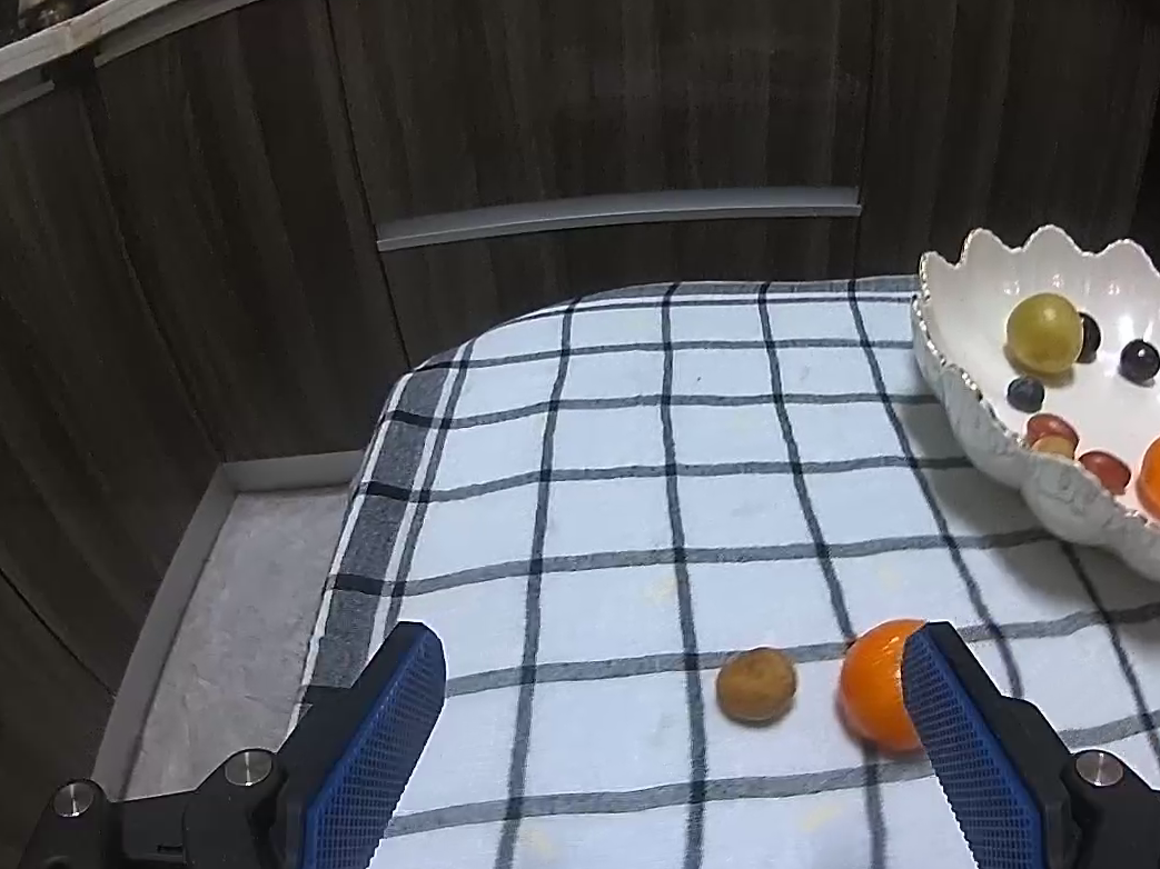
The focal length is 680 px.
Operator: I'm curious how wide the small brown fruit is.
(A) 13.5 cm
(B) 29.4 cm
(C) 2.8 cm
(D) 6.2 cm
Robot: (C)
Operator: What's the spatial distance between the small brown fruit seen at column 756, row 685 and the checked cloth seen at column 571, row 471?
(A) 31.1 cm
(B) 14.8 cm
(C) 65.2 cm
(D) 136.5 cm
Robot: (B)
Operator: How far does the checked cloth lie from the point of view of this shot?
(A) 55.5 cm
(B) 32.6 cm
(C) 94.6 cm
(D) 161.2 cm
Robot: (B)
